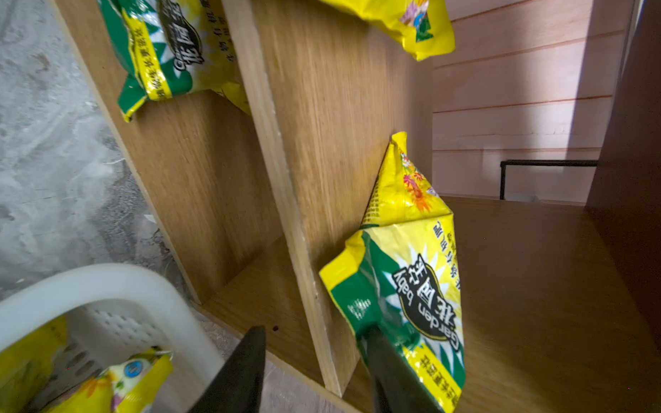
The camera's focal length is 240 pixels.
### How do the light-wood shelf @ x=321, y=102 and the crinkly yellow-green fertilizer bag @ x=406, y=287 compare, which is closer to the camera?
the light-wood shelf

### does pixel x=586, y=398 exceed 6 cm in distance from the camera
yep

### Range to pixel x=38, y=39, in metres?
about 0.137 m

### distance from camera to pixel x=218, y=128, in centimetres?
about 22.4 cm

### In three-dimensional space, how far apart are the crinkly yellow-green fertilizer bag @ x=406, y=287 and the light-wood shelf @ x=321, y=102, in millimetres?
about 91 mm

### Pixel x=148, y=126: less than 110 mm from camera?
nope

